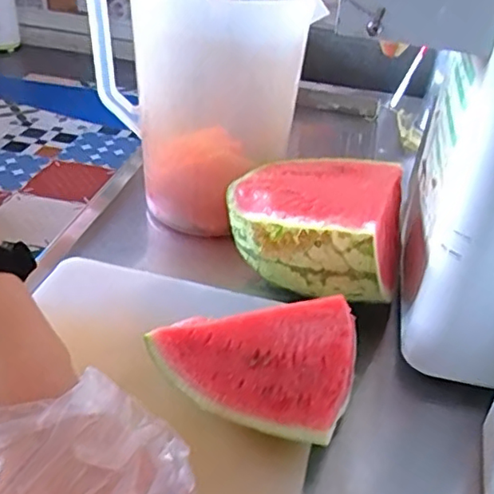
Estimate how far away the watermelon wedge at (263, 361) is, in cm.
43.8
